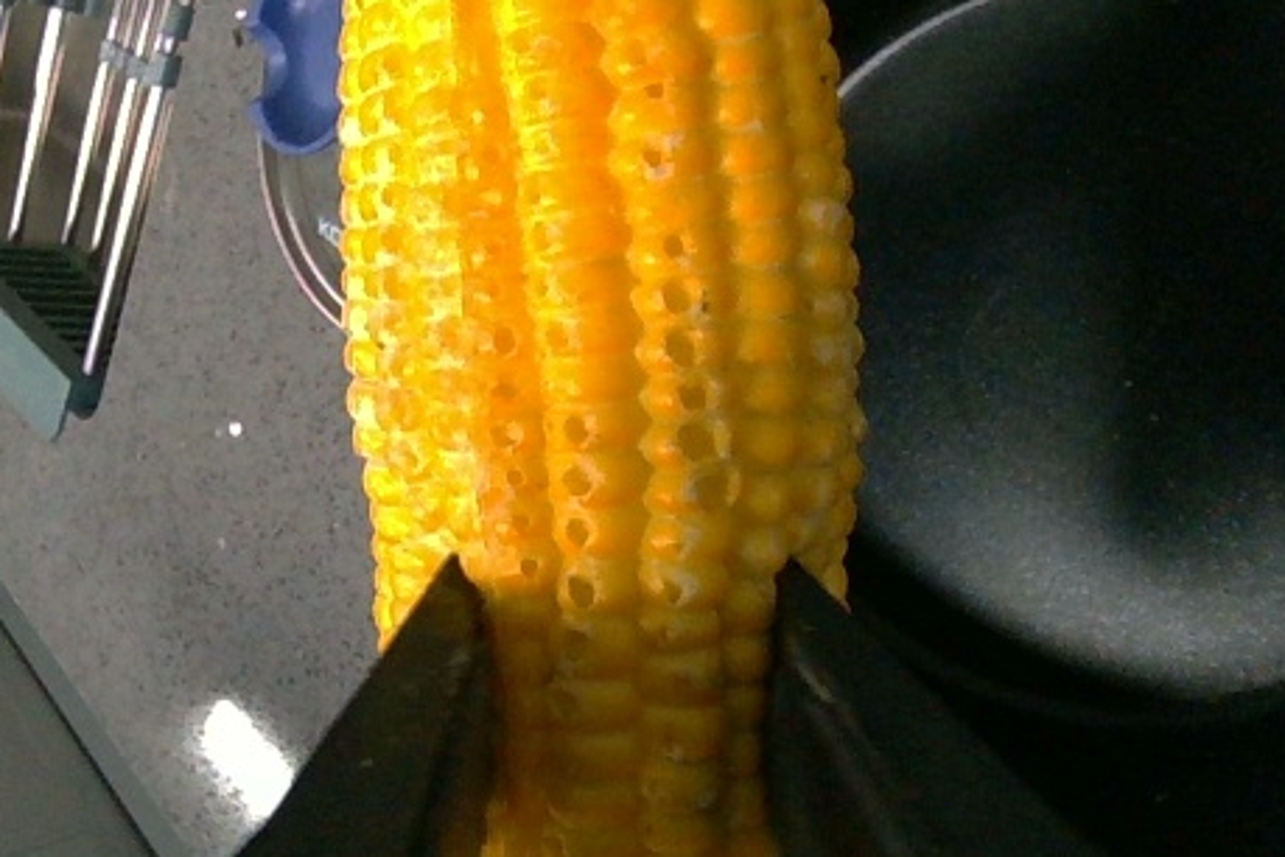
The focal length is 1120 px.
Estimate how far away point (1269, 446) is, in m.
0.191
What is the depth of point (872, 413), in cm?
23.9
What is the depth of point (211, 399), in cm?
42.0
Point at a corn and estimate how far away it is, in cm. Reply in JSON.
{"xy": [603, 343], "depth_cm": 8.9}
